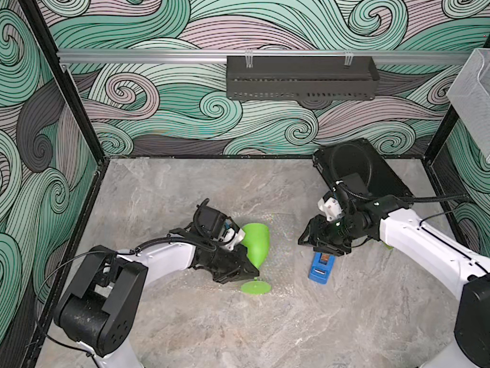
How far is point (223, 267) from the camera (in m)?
0.801
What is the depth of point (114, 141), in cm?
123.5
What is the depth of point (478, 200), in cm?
102.5
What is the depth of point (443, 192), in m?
1.203
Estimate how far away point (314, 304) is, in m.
0.895
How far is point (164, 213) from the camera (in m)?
1.093
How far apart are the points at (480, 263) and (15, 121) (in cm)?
99.3
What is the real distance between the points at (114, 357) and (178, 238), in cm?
22.1
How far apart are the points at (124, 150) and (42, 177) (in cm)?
35.4
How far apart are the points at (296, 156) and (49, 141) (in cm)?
79.5
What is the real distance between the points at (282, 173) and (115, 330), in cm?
82.0
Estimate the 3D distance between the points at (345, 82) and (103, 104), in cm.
75.6
